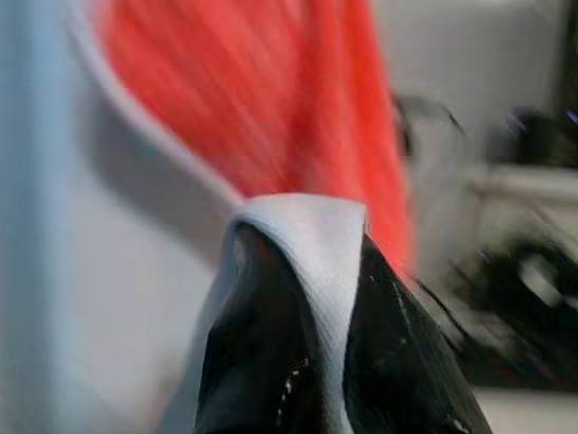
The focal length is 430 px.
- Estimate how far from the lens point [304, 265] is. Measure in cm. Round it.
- roughly 7 cm
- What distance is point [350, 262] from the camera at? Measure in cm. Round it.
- roughly 7 cm
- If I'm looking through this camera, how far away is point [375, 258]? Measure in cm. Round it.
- roughly 7 cm
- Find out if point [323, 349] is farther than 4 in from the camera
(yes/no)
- no
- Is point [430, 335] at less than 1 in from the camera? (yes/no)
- no
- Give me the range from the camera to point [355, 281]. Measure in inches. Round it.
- roughly 3 in
